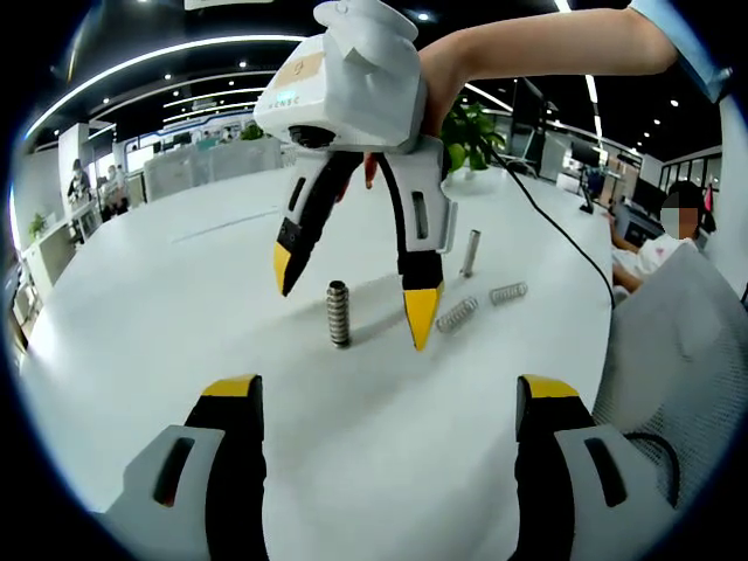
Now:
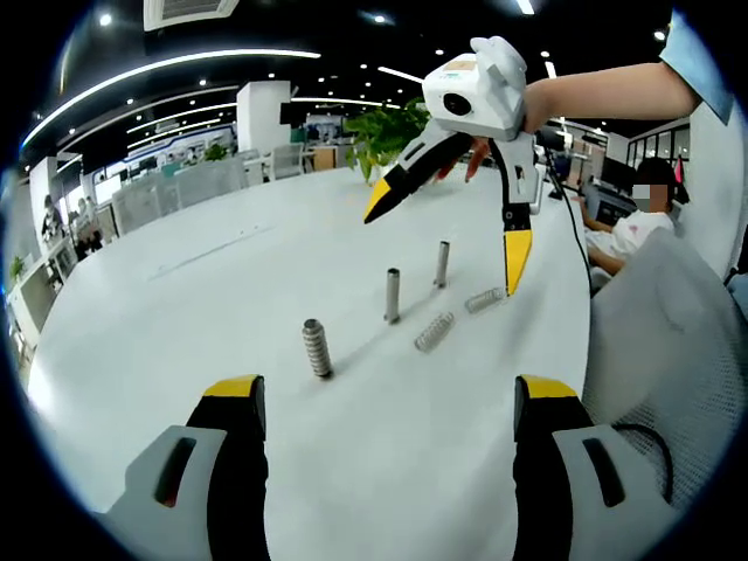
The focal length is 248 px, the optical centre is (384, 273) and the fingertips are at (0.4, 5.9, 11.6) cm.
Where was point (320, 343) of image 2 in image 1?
[343, 306]
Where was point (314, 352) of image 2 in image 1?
[336, 315]
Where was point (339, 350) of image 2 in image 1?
[360, 320]
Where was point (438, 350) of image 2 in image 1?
[459, 334]
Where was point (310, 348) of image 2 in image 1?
[332, 310]
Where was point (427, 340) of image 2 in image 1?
[449, 323]
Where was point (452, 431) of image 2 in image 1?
[462, 418]
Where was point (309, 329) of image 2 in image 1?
[334, 289]
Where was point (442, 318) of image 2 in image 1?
[465, 304]
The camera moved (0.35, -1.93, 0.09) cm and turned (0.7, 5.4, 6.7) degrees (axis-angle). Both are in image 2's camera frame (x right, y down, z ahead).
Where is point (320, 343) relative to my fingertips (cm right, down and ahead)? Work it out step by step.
In image 1: (343, 306)
Lens distortion: too large to triangulate
Depth ≈ 16.5 cm
Right of the camera ≈ -4.4 cm
Down from the camera ≈ 4.9 cm
From the fingertips = (right, down, depth) − fingertips = (-4.4, 4.9, 16.5) − (0.4, 5.9, 11.6) = (-4.8, -1.0, 4.9) cm
If I closed now, would that point be between the fingertips? no
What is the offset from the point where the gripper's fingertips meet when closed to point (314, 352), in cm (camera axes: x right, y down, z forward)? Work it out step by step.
In image 1: (336, 315)
Lens distortion: too large to triangulate
Depth ≈ 16.7 cm
Right of the camera ≈ -5.0 cm
Down from the camera ≈ 5.7 cm
From the fingertips = (right, down, depth) − fingertips = (-5.0, 5.7, 16.7) − (0.4, 5.9, 11.6) = (-5.4, -0.2, 5.1) cm
If I closed now, would that point be between the fingertips? no
